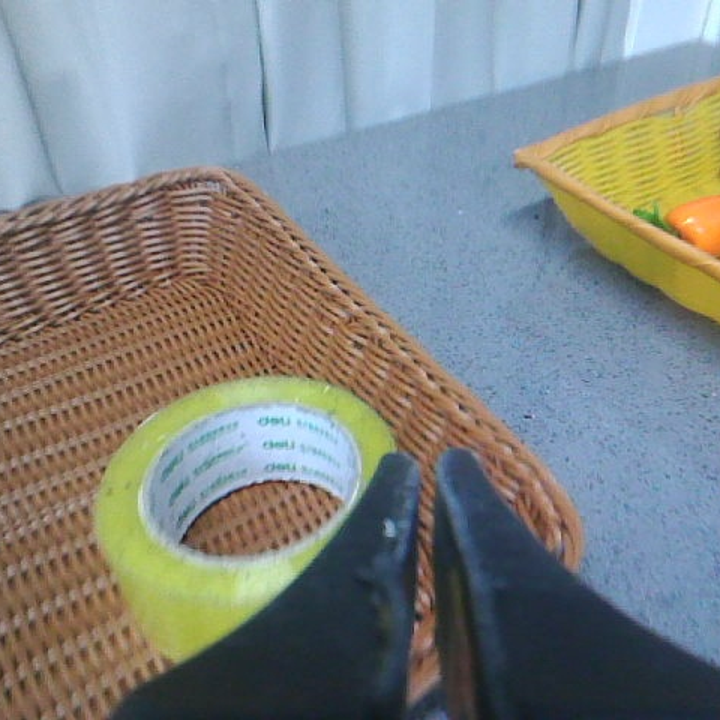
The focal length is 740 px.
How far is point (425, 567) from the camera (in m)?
0.11
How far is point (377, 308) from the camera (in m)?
0.35
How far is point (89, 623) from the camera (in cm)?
28.3
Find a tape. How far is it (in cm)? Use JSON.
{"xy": [231, 435], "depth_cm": 30.6}
